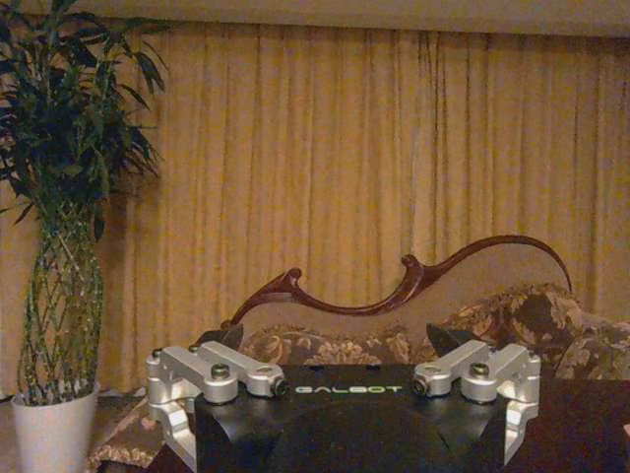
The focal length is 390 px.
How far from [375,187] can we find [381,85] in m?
0.635

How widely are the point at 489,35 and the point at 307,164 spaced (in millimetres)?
1422

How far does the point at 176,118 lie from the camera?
2366mm

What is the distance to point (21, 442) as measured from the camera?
159.7cm

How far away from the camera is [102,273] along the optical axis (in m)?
2.318

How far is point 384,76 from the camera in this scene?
2393 millimetres

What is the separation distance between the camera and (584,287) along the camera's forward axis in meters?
2.480

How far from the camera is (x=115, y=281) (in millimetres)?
2349

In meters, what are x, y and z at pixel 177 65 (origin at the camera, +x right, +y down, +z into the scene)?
(-0.852, -1.077, 2.363)

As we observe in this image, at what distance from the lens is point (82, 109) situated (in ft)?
5.365

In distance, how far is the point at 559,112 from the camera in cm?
245.0

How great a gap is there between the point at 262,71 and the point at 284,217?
0.907m

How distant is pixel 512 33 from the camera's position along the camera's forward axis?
2397mm

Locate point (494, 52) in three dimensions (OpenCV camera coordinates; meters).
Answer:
(1.130, -1.196, 2.441)

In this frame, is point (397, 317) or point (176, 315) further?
point (176, 315)

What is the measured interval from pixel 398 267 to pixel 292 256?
65.3cm

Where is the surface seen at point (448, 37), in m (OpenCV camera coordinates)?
(0.831, -1.281, 2.426)

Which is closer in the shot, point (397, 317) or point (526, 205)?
point (397, 317)

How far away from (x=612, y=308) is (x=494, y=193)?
3.480 ft

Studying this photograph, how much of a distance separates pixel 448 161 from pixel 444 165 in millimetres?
36
